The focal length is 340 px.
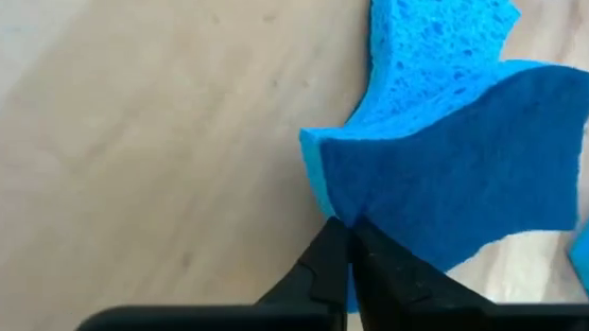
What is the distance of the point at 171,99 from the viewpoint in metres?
0.114

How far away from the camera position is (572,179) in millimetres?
124

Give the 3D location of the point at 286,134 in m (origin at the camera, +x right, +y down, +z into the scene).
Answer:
(-0.003, -0.012, 0.128)

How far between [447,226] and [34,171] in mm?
126

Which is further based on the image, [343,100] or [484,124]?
[343,100]

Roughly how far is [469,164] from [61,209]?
0.409 feet

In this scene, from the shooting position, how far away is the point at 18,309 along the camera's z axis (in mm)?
95

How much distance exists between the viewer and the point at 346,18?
0.141m

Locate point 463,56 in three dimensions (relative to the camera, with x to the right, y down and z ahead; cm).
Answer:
(6.9, -4.5, 13.7)

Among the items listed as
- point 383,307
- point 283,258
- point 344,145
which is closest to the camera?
point 383,307

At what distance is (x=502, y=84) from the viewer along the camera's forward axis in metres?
0.105

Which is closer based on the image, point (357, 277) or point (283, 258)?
point (357, 277)

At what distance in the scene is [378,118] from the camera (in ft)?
0.394

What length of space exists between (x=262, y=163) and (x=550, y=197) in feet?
0.355

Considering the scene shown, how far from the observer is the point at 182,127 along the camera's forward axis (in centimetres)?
11.4

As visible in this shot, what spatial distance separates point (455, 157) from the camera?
0.351 ft

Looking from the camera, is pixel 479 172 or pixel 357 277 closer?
pixel 357 277

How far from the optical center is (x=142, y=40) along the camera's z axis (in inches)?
4.40

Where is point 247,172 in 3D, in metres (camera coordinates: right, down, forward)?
(-0.016, 0.002, 0.121)

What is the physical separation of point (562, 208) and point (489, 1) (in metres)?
0.093

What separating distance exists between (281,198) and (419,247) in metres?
0.050

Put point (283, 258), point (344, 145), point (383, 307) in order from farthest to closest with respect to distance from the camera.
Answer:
point (283, 258) > point (344, 145) > point (383, 307)

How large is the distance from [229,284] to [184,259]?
18 millimetres
